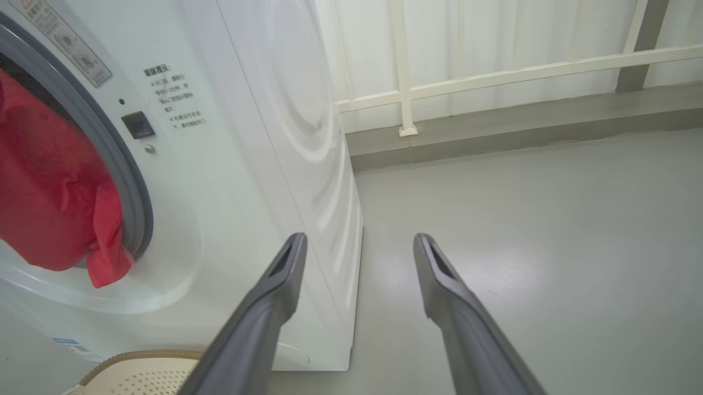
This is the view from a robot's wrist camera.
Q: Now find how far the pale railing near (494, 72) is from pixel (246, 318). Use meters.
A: approximately 1.333 m
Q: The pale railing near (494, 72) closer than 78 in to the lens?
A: yep
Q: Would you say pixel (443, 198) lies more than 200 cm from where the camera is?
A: nope
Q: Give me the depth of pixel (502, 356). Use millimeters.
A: approximately 62 mm
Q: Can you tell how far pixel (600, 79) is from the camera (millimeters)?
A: approximately 1097 mm
